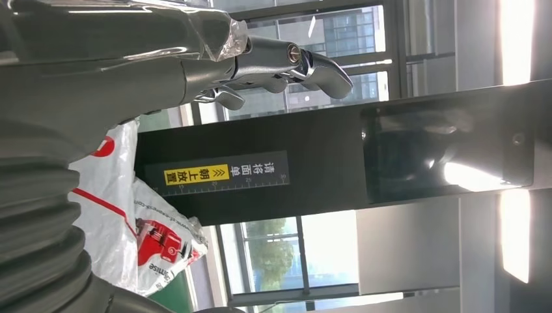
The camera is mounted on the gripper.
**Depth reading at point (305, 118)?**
15.0 inches

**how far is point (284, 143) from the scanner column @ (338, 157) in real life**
3.1 inches

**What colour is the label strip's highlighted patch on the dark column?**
The highlighted patch is yellow.

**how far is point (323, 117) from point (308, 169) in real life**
2.9 inches

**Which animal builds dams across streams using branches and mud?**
Beavers build dams across streams using branches and mud.

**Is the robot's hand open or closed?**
Open, with fingers partly bent

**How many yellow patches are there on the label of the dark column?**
There is one yellow patch on the label.

